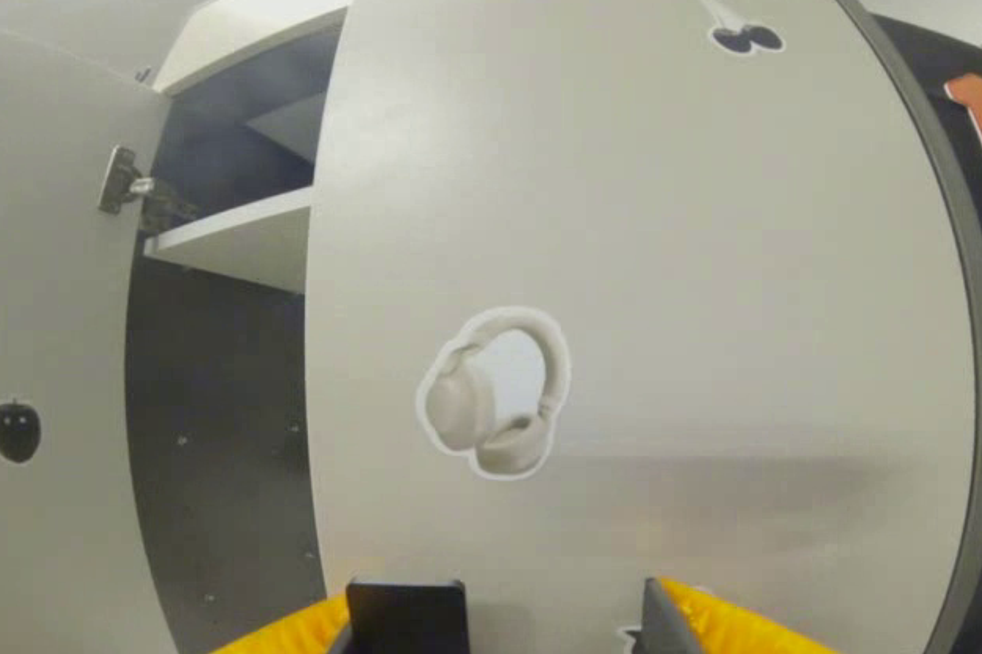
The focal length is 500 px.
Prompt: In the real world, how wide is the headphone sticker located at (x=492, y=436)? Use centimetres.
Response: 4.3 centimetres.

